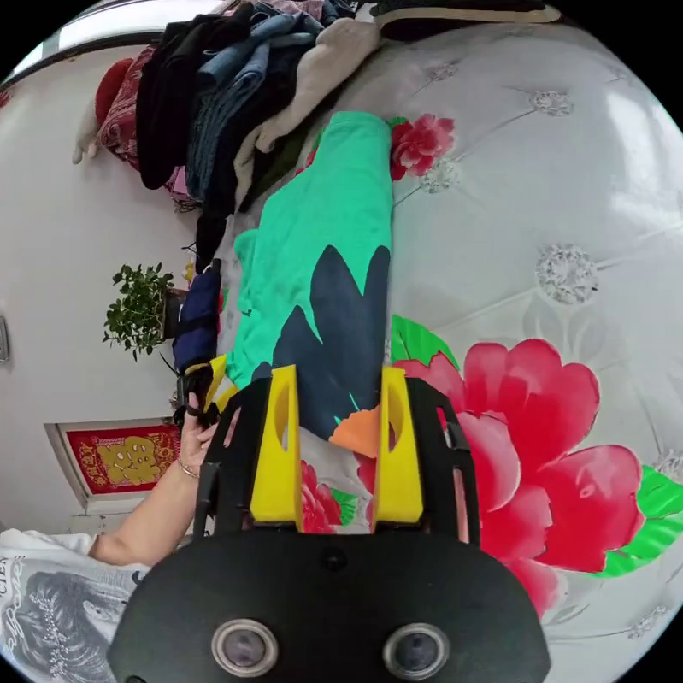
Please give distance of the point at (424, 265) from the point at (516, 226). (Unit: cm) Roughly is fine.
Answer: approximately 7 cm
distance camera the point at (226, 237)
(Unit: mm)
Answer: approximately 683 mm
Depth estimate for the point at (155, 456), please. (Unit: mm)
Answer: approximately 1483 mm
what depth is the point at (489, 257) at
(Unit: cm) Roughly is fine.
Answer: approximately 13 cm
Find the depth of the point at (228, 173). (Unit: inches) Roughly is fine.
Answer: approximately 16 in
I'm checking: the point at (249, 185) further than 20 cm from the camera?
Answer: yes
